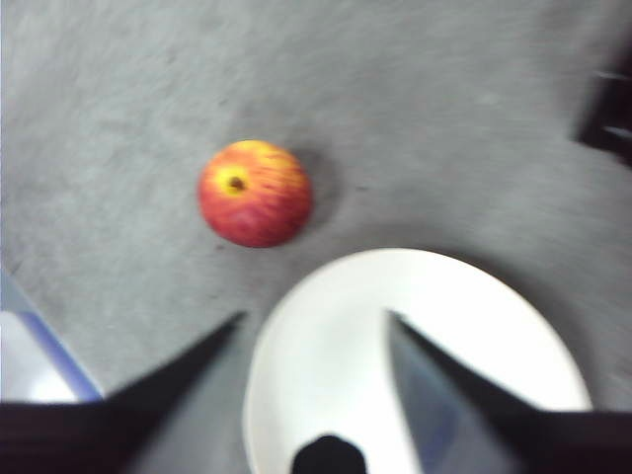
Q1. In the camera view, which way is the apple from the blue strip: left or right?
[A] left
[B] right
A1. B

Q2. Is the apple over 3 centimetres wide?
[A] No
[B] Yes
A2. B

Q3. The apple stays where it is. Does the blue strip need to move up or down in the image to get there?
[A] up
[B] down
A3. A

